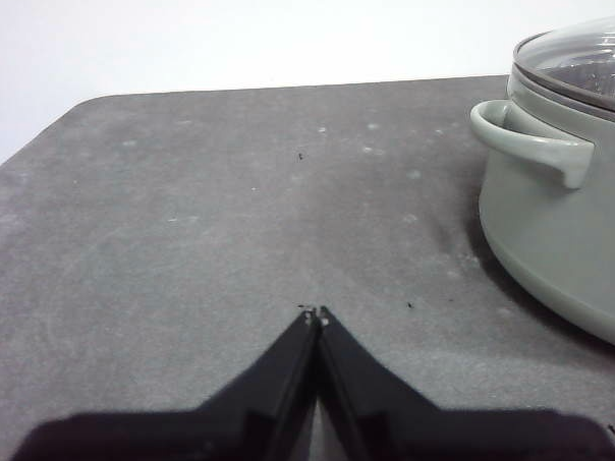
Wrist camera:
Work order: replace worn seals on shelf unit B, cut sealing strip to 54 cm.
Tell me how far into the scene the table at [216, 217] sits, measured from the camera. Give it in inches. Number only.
16.6
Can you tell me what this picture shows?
A robot's dark gripper points over a mostly bare grey tabletop, with a light grey-green lidded pot partly in view on the right.
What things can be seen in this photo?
A grey tabletop, part of a pale pot with a clear lid, and the dark fingers of a gripper.
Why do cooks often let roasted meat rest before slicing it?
Resting helps the meat keep more of its juices when it is cut.
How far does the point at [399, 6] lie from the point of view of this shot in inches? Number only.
27.9
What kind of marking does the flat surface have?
Mottled grey with small specks
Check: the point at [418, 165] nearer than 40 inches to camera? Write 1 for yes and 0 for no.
1
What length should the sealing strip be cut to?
The sealing strip should be cut to 54 cm.
